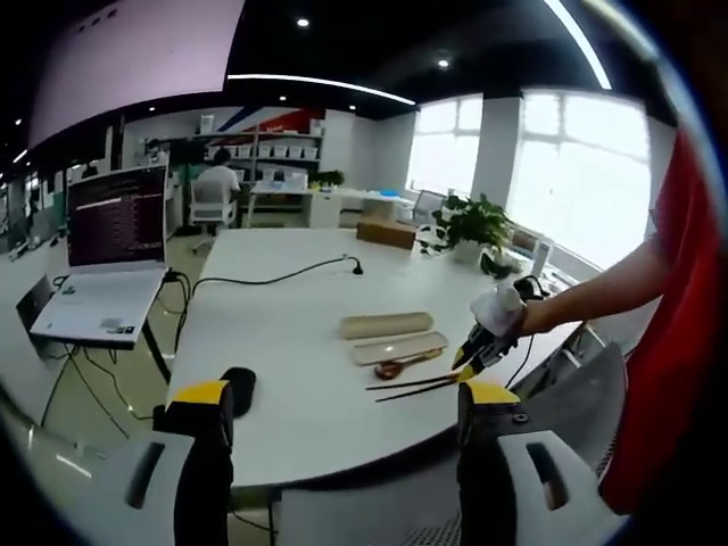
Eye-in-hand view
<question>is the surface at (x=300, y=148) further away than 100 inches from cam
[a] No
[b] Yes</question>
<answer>b</answer>
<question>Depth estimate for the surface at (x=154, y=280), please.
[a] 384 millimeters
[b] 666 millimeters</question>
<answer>a</answer>
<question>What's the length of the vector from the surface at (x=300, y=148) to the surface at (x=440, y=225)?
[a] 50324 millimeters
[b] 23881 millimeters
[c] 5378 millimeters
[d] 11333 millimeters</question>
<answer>c</answer>
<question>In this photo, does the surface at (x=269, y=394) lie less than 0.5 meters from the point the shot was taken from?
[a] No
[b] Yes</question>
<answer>b</answer>
